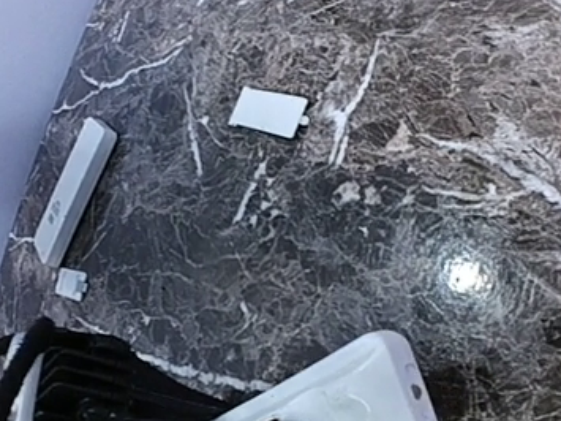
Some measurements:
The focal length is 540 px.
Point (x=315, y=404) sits 18.4 cm from the camera.
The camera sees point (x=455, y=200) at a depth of 21.5 cm.
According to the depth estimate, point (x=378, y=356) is 16.9 cm from the camera.
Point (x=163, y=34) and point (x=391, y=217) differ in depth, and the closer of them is point (x=391, y=217).
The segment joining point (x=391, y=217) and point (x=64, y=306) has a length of 32.5 cm.
